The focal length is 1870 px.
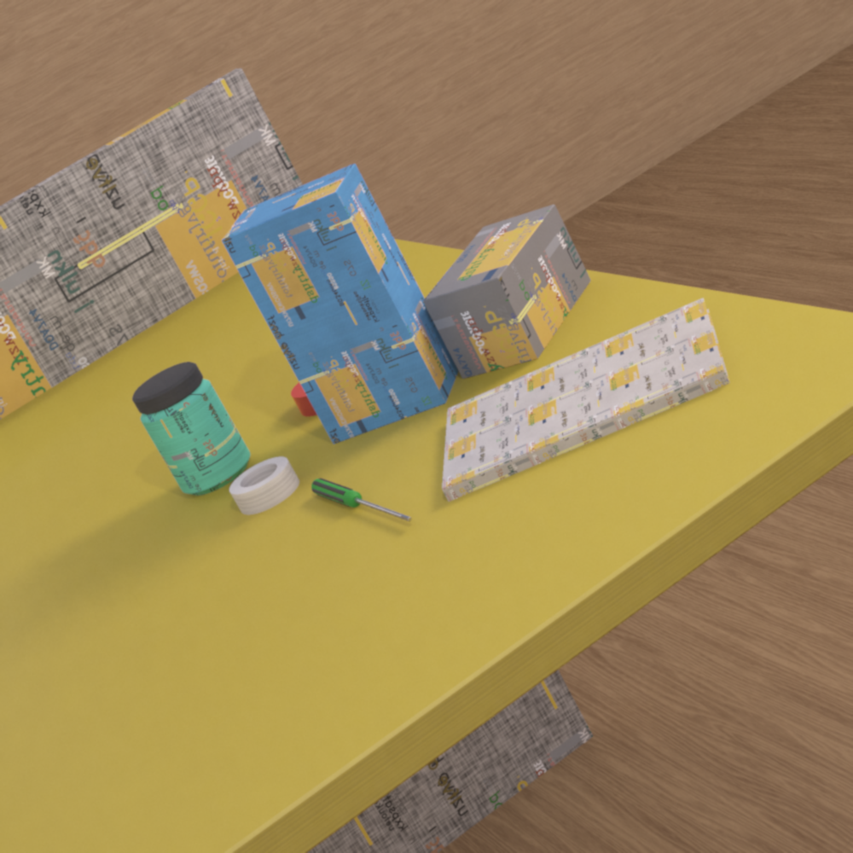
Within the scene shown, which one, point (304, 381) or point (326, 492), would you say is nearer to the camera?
point (326, 492)

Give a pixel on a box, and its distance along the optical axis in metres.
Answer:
(507, 293), 1.416 metres

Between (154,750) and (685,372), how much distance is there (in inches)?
16.77

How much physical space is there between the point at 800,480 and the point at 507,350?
1.217 ft

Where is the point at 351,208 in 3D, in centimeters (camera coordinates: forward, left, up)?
(139.5, 5.6, 16.2)

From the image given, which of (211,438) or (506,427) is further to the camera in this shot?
(211,438)

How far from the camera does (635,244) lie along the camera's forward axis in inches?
158.29

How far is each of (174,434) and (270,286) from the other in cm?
15.3

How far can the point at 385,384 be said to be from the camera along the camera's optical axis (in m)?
1.443

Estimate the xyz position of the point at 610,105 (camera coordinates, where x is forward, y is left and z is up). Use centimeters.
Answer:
(439.0, -43.1, 75.2)

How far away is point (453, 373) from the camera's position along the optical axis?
1.477 m

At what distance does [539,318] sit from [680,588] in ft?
4.123

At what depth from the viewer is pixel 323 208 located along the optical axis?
1.385 m

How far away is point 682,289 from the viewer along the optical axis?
142.1cm

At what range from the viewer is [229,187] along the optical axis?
2.093 m

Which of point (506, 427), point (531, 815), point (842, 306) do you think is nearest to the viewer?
point (506, 427)

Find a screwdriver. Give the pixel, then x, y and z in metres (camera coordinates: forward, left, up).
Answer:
(348,496), at (1.335, 0.056, -0.050)

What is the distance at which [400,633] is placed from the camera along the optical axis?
113.4cm

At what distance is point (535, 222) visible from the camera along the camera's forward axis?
1489 mm
